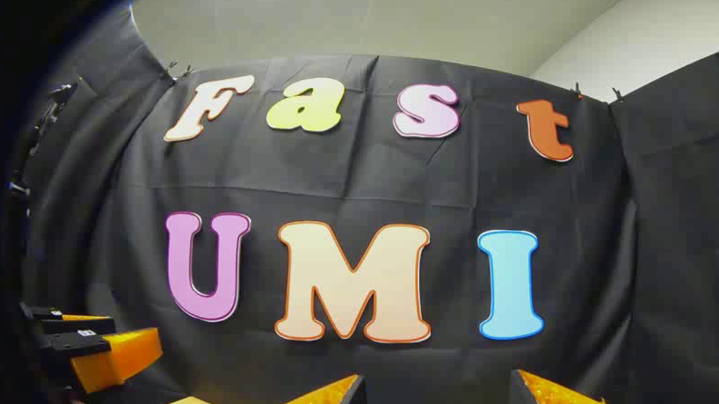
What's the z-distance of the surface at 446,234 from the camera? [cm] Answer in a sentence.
The camera sees the surface at 446,234 at a depth of 67.9 cm.
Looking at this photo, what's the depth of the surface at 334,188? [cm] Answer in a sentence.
Along the camera's viewing axis, the surface at 334,188 is 74.3 cm out.
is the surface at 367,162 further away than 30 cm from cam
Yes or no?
yes
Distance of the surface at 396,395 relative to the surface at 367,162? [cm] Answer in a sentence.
The estimated distance from the surface at 396,395 to the surface at 367,162 is 67.2 cm.
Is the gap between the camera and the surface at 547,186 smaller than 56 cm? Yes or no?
no
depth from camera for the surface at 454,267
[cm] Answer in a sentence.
The camera sees the surface at 454,267 at a depth of 63.8 cm.
